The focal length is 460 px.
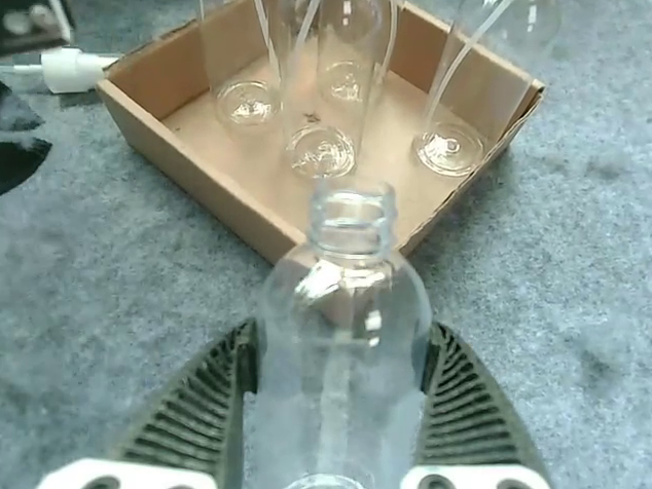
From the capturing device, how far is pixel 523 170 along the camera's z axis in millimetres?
259

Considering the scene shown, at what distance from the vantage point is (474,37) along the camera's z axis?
0.196 metres

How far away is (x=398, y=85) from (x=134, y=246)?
17.7 cm

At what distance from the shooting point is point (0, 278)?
20.7 centimetres

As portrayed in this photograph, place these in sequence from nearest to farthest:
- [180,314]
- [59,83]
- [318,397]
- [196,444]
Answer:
[196,444], [318,397], [180,314], [59,83]

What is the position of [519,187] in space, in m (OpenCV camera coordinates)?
(0.107, -0.031, 0.253)

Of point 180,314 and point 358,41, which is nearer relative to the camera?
point 358,41

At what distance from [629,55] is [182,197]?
1.028ft

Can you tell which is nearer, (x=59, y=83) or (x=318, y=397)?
(x=318, y=397)

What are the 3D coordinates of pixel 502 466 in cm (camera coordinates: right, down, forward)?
(2.9, 3.7, 7.6)

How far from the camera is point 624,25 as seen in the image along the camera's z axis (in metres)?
0.333

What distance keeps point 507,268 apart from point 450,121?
0.282 feet

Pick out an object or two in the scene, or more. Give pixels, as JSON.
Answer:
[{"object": "uncapped clear bottle", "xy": [346, 275]}]

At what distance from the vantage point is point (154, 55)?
22.9 centimetres

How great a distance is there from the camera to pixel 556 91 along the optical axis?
292 mm

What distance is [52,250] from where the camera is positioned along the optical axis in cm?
21.5

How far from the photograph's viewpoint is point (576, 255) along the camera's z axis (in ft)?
0.767

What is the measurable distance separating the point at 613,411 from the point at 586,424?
0.015m
